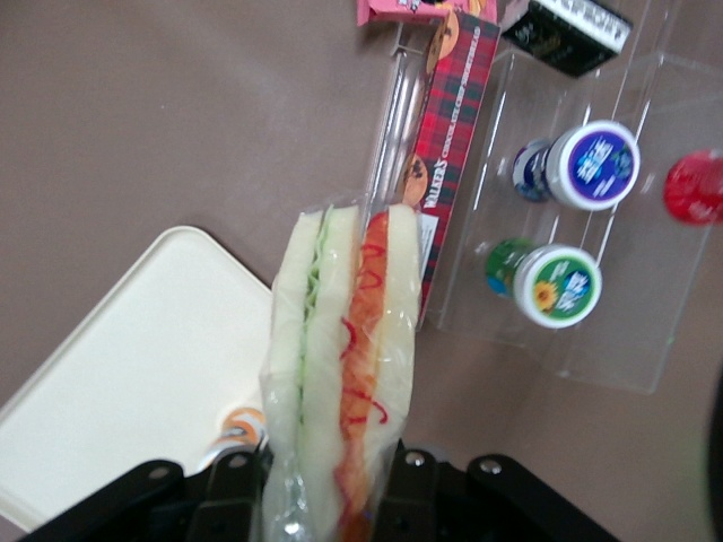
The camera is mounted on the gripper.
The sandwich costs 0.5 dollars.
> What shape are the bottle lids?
Round
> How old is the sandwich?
Can't tell from the photo
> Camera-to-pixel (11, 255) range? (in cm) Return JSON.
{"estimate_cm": 42.7}
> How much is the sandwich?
The sandwich costs 0.5 dollars.
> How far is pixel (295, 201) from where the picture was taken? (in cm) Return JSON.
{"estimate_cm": 43.4}
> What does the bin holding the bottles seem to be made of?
Clear plastic
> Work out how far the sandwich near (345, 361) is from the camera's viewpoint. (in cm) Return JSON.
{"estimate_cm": 12.9}
